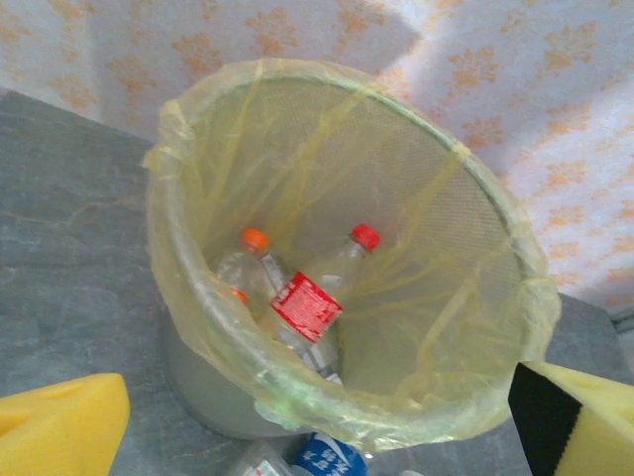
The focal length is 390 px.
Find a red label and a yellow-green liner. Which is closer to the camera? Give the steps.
Red label: at (307, 307), depth ≈ 37.3 cm
Yellow-green liner: at (495, 327), depth ≈ 26.5 cm
Depths: 26.5 < 37.3
Closer to the camera: yellow-green liner
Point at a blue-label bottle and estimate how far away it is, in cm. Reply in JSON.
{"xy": [322, 458], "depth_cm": 37.2}
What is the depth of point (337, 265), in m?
0.403
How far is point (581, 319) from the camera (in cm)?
74.2
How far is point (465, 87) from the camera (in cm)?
44.7
